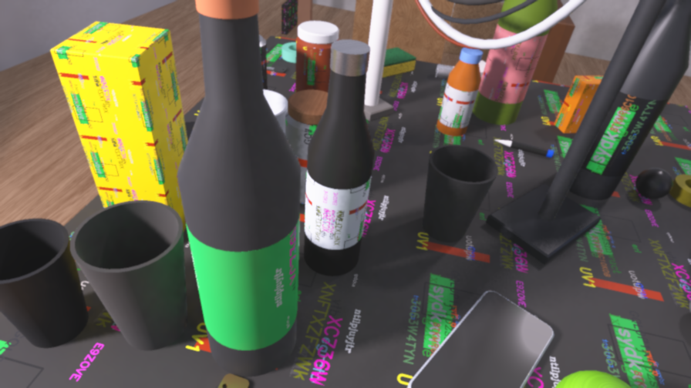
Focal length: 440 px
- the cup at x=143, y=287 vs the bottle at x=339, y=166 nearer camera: cup
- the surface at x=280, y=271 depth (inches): 11.9
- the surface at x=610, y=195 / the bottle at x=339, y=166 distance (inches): 17.1
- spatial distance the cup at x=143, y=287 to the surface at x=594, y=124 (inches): 17.5
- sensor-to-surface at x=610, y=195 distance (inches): 23.8
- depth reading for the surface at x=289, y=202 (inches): 10.8
